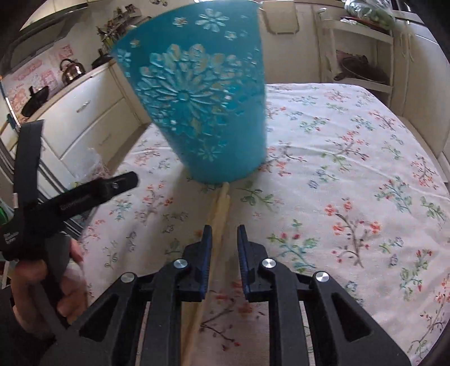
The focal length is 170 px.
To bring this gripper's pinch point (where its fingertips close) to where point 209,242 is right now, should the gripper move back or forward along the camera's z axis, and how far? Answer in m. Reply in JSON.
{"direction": "back", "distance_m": 0.027}

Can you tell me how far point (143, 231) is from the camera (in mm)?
161

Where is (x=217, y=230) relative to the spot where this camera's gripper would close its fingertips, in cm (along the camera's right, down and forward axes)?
(-0.7, -0.2, 1.1)

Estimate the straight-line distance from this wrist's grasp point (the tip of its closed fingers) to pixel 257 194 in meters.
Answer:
0.052

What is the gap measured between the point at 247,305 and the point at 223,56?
16.2 centimetres

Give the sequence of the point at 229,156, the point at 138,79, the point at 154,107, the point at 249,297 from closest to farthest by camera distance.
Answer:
the point at 249,297, the point at 138,79, the point at 154,107, the point at 229,156

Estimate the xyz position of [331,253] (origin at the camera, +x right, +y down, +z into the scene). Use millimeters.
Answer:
(78, 48, 103)

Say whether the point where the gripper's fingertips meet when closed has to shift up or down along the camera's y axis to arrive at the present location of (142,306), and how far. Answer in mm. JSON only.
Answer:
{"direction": "down", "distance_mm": 19}

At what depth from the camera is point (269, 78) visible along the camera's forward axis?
862 mm

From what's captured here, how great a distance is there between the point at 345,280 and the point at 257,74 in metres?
0.163

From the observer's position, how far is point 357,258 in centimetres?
9.2

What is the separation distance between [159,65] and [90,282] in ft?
0.712

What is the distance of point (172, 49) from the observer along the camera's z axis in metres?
0.073

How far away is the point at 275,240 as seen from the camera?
0.125 m

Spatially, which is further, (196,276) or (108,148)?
(108,148)

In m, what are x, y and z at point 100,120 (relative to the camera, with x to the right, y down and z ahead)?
(-0.944, -0.510, 0.981)

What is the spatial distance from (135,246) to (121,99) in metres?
1.490

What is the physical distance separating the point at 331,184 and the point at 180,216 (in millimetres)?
149

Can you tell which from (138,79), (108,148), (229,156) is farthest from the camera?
(108,148)

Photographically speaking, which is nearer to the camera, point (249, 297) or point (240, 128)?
point (249, 297)

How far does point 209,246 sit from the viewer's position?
9.9 centimetres

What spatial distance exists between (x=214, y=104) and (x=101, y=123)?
1352 mm

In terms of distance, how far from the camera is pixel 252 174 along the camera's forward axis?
0.176 meters

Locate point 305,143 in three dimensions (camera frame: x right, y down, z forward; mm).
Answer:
(95, -53, 185)

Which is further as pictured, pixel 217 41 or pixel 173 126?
pixel 173 126

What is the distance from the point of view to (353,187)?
0.431ft

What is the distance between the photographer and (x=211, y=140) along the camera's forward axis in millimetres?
134
